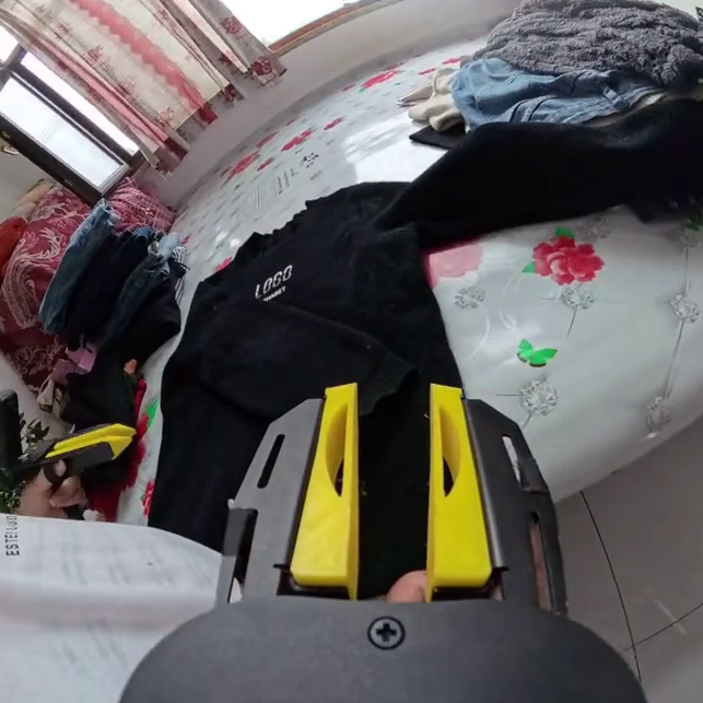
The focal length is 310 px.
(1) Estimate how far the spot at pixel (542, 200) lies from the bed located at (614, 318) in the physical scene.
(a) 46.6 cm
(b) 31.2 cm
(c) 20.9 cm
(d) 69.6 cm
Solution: (c) 20.9 cm
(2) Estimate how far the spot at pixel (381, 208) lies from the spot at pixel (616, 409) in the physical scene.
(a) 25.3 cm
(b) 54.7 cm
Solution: (b) 54.7 cm
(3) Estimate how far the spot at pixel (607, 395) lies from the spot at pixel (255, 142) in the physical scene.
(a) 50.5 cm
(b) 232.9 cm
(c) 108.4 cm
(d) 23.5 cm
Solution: (b) 232.9 cm
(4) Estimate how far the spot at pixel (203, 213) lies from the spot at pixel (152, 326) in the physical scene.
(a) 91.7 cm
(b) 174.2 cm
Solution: (a) 91.7 cm
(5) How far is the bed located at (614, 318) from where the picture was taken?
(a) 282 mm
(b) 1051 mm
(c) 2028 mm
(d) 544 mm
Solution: (a) 282 mm
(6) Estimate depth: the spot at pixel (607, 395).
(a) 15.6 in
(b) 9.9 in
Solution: (b) 9.9 in
